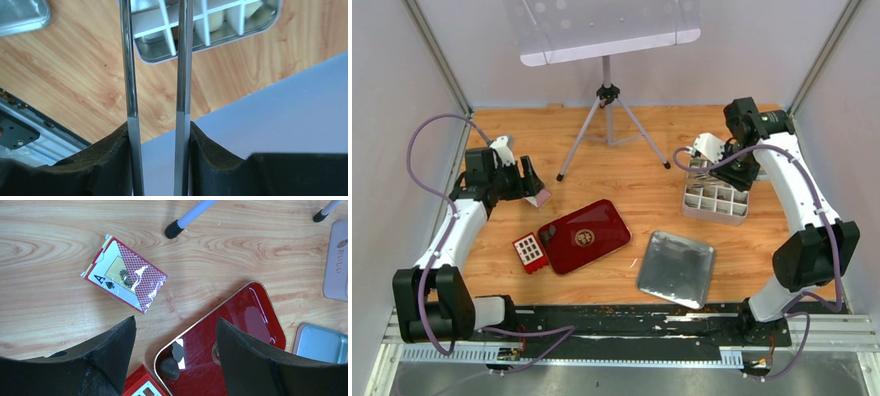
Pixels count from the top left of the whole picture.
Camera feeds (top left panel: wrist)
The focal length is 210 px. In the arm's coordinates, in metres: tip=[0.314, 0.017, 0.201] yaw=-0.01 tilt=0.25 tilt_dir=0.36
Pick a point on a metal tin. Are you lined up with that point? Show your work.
Metal tin: pixel (238, 36)
Going straight down, the gripper lands at: (137, 33)
Gap right in the picture ≈ 0.129 m
Gap up in the picture ≈ -0.021 m
Picture right, in the arm's axes = (cos(yaw), sin(yaw)) = (cos(-0.01), sin(-0.01)) = (1.000, -0.010)
Picture up, in the arm's axes = (-sin(yaw), cos(yaw)) = (0.010, 1.000)
Move = gap right · picture right + gap up · picture up = 0.129 · (1.000, -0.010) + (-0.021) · (0.010, 1.000) = (0.129, -0.022) m
New position = tip + move = (0.314, 0.017) + (0.129, -0.022) = (0.443, -0.005) m
Distance to move = √(0.129² + (-0.022)²) = 0.131 m
Lined up (within 0.02 m)? 0.131 ≥ 0.02, so no
